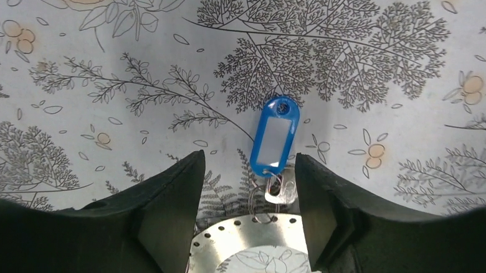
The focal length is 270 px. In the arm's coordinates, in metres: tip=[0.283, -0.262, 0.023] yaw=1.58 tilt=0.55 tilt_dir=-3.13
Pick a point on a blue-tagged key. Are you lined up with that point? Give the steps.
Blue-tagged key: at (274, 135)
Spot straight below the gripper: (248, 153)
Offset right in the image ≈ 0.014 m
Offset up in the image ≈ 0.012 m
Image right, in the arm's axes = (cos(yaw), sin(yaw)) = (cos(1.58), sin(1.58)) = (-0.009, 1.000)
Image up, in the arm's axes = (-sin(yaw), cos(yaw)) = (-1.000, -0.009)
Move = offset right × image right + offset up × image up = 0.014 × (-0.009, 1.000) + 0.012 × (-1.000, -0.009) = (-0.012, 0.014) m
Target = tip + move = (0.283, -0.262) + (-0.012, 0.014) = (0.271, -0.248) m
Distance to move = √((-0.012)² + 0.014²) = 0.018 m
Lined up (within 0.02 m)? 0.018 < 0.02, so yes
